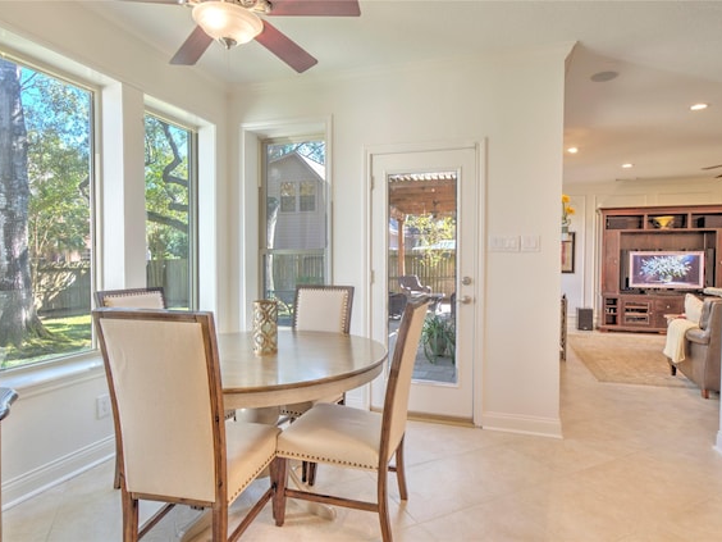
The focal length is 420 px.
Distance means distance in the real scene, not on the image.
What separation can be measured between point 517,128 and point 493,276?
1.02 metres

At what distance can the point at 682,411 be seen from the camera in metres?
3.20

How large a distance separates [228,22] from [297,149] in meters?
2.07

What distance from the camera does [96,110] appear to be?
2.61 m

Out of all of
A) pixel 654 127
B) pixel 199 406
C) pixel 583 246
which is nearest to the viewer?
pixel 199 406

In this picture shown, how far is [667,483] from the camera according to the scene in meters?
2.13

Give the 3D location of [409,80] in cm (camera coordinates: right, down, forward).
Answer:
(36, -141, 306)

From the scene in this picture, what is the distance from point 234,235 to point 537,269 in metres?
2.43

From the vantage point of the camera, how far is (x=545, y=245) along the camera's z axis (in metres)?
2.78

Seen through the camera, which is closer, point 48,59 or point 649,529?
point 649,529

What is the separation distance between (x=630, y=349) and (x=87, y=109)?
6.41 m

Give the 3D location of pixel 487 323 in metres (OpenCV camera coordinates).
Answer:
(0.89, 0.37, 2.92)

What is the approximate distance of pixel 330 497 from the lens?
169cm

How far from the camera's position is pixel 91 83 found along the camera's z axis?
2.57 metres

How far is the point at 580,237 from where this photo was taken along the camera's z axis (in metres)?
7.34

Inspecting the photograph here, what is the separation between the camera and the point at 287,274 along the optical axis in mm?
3642

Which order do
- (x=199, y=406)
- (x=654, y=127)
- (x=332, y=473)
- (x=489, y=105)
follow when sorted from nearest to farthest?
(x=199, y=406) < (x=332, y=473) < (x=489, y=105) < (x=654, y=127)

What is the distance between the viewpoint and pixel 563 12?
7.60 feet

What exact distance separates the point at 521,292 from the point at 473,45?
66.1 inches

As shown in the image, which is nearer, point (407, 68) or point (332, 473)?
point (332, 473)

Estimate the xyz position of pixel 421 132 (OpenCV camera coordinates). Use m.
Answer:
(0.45, -1.02, 3.05)

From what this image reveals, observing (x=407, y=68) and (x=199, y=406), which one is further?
(x=407, y=68)

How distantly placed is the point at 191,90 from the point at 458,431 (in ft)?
10.3
